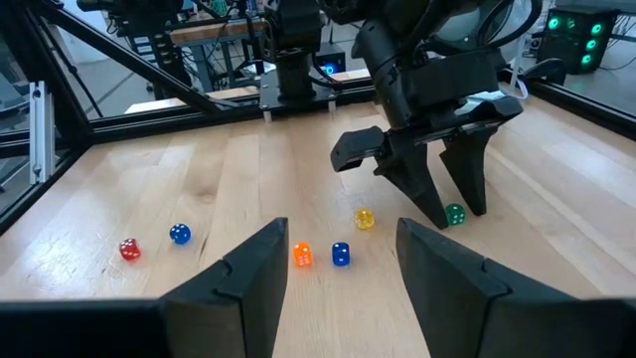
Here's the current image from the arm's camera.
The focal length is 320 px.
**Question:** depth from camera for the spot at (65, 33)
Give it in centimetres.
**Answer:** 44.1 centimetres

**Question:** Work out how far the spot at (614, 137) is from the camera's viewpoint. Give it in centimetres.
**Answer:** 36.9 centimetres

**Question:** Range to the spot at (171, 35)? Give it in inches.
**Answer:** 62.0 inches

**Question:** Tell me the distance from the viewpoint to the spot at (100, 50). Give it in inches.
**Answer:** 17.9 inches

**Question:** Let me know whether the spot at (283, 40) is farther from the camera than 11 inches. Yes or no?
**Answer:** yes

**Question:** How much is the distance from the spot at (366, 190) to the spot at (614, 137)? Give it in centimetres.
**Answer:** 29.8 centimetres

